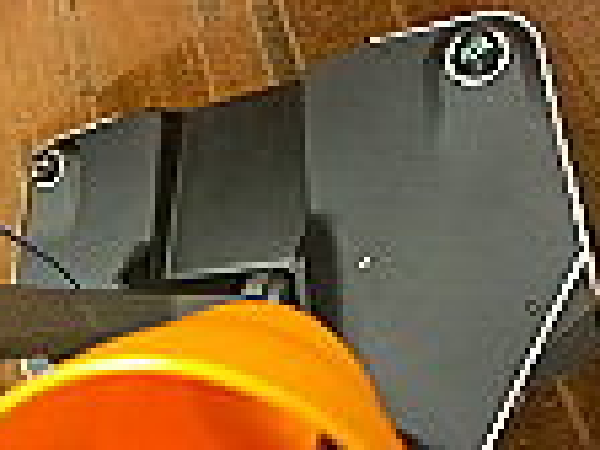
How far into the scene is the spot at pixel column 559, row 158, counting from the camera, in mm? roughly 396 millimetres
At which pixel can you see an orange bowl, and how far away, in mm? column 174, row 409, 147 millimetres
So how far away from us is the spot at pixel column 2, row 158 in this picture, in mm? roughly 1108 millimetres
